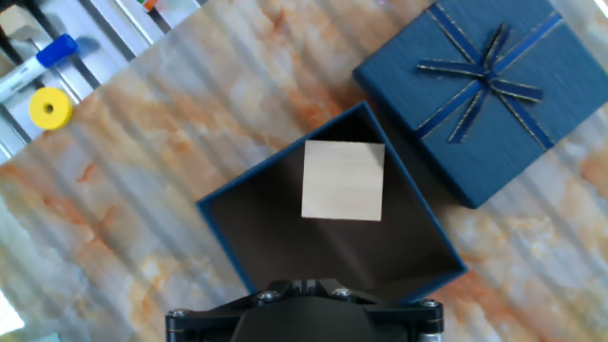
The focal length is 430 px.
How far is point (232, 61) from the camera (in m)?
0.37
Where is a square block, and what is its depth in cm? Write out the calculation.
Location: (343, 164)
Edges: (303, 178), (382, 182)
Apparent span = √((382 − 303)² + (182 − 178)²) = 79 px
True span ≈ 5.8 cm
Depth = focal length × true span ÷ apparent span = 430 × 5.8 ÷ 79 = 31.6 cm
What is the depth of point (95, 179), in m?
0.38
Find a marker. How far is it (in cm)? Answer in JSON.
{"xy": [62, 47], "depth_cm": 36.3}
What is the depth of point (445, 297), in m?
0.38
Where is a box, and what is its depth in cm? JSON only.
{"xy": [391, 257], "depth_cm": 37.7}
